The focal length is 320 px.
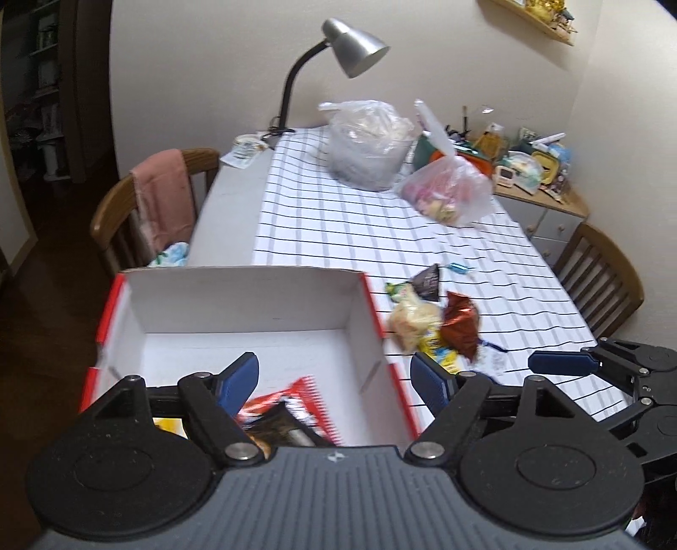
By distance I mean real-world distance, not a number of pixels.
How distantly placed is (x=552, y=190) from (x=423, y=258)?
0.94m

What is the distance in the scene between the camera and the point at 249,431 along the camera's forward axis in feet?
0.88

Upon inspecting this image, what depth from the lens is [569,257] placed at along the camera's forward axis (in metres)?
1.09

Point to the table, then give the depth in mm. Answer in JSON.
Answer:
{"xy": [338, 236], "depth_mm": 589}

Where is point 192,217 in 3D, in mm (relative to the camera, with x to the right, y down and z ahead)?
(-387, -176, 787)

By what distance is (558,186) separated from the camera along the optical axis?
1052mm

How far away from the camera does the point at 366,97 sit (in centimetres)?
93.8

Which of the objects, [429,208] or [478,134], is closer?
[429,208]

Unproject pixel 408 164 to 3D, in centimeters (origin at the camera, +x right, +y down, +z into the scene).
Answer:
(21.3, -33.8, 85.1)

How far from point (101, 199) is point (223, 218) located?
1952 mm

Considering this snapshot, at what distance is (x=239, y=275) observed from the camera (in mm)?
334

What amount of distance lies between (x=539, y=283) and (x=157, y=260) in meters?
0.92

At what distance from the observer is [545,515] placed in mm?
34

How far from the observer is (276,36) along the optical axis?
75.2 centimetres

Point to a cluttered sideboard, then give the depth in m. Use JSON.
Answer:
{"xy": [536, 169], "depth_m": 0.916}

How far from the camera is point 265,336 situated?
399 millimetres

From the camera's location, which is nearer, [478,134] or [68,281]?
[478,134]

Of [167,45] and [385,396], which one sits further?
[167,45]

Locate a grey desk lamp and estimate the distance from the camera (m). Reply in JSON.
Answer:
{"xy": [351, 42], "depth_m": 0.602}

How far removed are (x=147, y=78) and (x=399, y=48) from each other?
2.776 ft
